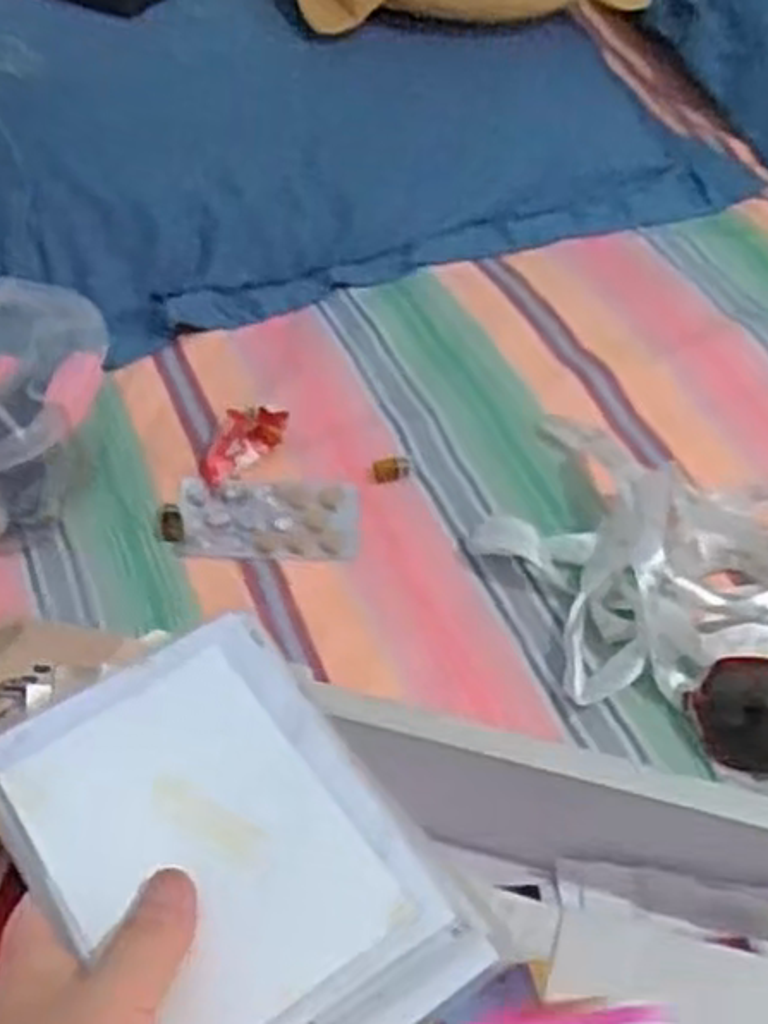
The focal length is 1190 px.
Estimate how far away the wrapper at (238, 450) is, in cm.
75.1
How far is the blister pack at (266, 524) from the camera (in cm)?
73.0
